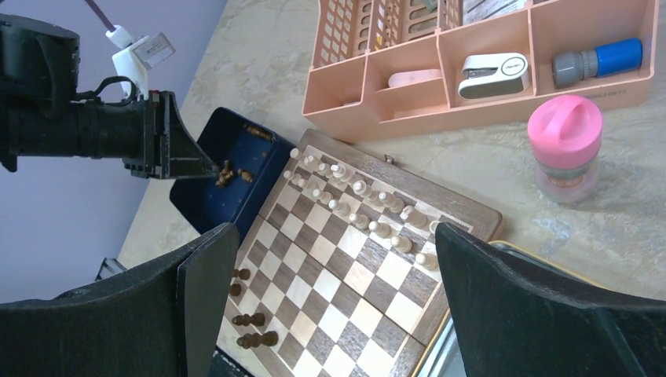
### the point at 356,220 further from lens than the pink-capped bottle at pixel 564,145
Yes.

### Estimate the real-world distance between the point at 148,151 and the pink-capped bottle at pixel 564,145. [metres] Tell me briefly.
Roughly 0.381 m.

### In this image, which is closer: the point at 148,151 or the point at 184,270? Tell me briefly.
That's the point at 184,270.

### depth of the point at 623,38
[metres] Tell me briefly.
I'd say 0.302 m.

